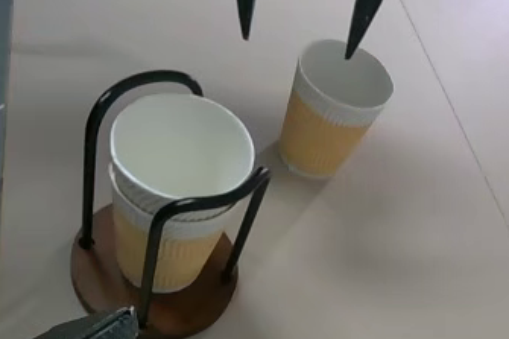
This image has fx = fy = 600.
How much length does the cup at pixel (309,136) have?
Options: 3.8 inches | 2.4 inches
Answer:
3.8 inches
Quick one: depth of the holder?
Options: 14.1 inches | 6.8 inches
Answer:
14.1 inches
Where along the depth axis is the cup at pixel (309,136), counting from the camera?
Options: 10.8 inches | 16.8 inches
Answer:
16.8 inches
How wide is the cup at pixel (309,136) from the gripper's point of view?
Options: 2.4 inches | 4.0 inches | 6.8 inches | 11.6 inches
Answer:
2.4 inches
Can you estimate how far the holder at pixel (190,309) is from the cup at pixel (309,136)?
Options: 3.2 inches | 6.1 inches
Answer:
6.1 inches
